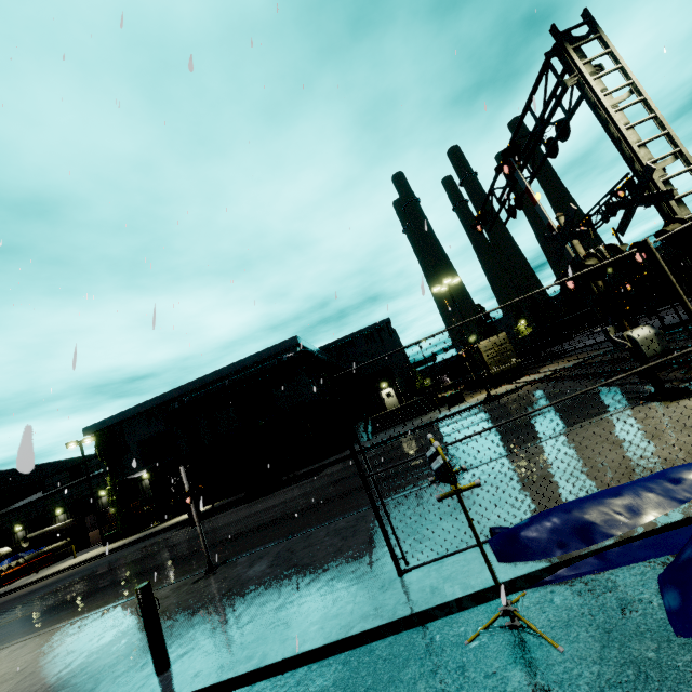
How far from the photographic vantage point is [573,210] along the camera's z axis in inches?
330

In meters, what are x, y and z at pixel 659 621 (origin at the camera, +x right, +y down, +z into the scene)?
(2.58, 2.27, 2.85)

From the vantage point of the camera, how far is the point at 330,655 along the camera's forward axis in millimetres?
4062

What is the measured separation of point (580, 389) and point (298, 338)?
21.4 meters

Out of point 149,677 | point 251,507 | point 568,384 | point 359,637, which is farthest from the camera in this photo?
point 251,507

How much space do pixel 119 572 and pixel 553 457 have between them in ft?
64.0

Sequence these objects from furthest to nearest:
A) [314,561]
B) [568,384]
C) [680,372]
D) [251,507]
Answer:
[251,507], [568,384], [680,372], [314,561]

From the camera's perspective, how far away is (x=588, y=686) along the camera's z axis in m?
2.57

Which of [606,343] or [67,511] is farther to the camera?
[67,511]

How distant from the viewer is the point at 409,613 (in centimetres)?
402

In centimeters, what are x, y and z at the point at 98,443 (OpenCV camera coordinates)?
(-2303, 912, 3225)

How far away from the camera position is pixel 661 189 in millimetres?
7293

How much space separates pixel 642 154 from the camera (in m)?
7.77

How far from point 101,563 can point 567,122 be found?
107 ft

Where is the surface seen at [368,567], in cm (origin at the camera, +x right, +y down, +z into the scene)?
(36, 361, 565)

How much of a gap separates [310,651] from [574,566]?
318 cm

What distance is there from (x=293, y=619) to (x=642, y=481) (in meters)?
5.05

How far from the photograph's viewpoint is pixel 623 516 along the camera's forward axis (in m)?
3.95

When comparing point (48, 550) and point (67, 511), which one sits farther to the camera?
point (67, 511)

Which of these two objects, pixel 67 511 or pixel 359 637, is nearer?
pixel 359 637

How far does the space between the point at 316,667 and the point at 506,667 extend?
2.20 meters

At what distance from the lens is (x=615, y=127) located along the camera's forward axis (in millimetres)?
7719

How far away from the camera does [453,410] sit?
25453 mm
